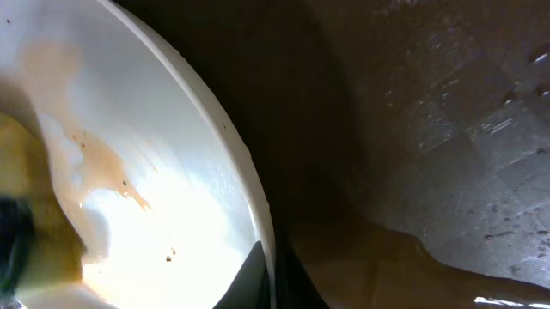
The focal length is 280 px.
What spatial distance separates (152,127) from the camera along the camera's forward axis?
99 millimetres

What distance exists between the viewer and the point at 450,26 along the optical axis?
0.202ft

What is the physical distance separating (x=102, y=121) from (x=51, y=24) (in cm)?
3.7

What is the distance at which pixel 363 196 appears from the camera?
83mm

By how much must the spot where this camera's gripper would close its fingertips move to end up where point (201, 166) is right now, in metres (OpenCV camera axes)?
(-0.025, -0.030, 0.003)

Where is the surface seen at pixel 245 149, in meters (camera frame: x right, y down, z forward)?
(-0.009, -0.001, 0.092)

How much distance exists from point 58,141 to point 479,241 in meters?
0.161

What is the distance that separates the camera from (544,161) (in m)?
0.064

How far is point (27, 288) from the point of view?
144mm

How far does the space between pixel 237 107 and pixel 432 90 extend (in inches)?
2.13

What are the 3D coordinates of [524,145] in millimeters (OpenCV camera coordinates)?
(59, -2, 64)

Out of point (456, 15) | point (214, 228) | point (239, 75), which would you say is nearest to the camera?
point (456, 15)

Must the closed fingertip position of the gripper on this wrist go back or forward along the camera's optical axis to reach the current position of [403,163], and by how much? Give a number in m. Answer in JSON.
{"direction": "back", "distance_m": 0.019}

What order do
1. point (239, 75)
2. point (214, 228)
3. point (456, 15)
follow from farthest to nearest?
point (214, 228), point (239, 75), point (456, 15)

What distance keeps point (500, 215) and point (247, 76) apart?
7.8 centimetres

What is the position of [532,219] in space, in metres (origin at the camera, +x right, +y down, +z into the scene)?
(0.065, 0.016, 0.069)

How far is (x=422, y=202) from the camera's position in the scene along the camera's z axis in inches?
3.05

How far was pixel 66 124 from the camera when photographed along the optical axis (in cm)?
11.6

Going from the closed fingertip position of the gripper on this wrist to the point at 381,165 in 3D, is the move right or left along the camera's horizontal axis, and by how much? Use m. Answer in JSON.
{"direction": "right", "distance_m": 0.031}

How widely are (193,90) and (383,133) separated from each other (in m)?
0.058

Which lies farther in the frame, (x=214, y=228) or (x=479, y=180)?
(x=214, y=228)

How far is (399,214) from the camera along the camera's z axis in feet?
0.266

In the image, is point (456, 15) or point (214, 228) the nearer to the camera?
point (456, 15)

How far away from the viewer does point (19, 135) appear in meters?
0.124

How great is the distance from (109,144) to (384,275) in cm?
11.2

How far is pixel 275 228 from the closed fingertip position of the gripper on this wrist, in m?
0.009
